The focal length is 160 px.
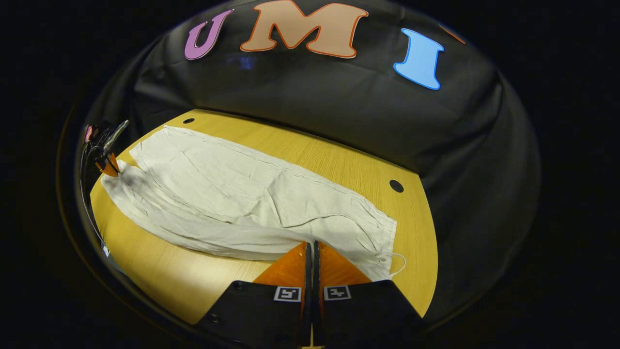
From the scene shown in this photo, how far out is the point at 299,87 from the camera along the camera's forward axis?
0.388 m

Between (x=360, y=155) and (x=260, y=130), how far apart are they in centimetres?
34.4

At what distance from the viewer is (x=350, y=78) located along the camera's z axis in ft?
1.114

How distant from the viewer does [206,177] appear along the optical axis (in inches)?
11.43

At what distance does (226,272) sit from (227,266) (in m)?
0.012

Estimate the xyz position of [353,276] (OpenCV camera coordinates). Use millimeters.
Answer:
(30, 77, 85)

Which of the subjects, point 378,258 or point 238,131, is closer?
point 378,258

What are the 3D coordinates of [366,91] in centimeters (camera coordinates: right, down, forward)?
(16.0, -28.1, 35.5)

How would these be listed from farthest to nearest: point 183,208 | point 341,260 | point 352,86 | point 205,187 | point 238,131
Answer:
point 238,131 → point 352,86 → point 205,187 → point 183,208 → point 341,260

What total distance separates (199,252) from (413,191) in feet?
1.876

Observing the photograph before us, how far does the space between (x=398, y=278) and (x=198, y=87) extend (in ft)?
3.153

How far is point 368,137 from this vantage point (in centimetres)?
45.6

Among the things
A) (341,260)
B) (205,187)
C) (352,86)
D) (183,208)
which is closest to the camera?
(341,260)

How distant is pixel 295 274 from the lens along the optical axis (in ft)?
0.289

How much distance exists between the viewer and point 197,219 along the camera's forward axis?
211 mm

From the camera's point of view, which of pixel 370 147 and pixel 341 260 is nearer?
pixel 341 260

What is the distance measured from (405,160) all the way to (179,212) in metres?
0.660

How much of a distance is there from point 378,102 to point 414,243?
43.3 centimetres

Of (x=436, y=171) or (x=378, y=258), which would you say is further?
(x=436, y=171)

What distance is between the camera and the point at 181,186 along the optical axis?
0.253 metres

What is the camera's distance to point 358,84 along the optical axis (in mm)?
347

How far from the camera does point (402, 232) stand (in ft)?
0.952

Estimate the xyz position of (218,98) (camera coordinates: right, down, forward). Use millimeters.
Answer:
(-360, -357, 451)
